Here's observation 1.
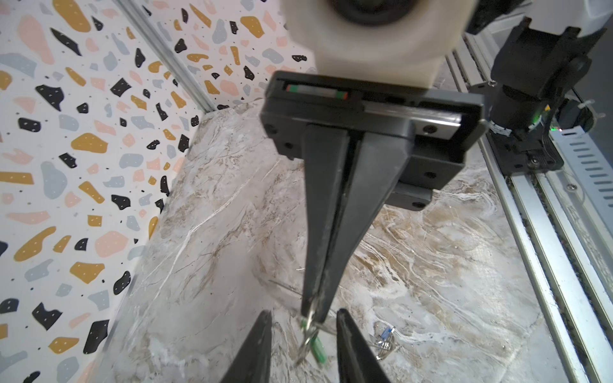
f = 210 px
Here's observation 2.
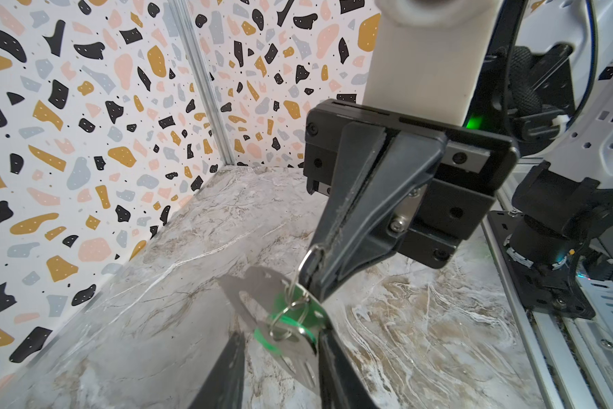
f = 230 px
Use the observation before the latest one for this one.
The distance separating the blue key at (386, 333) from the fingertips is 25.8 cm.
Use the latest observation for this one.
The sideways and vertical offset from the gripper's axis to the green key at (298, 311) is 0.8 cm right and 1.9 cm up.
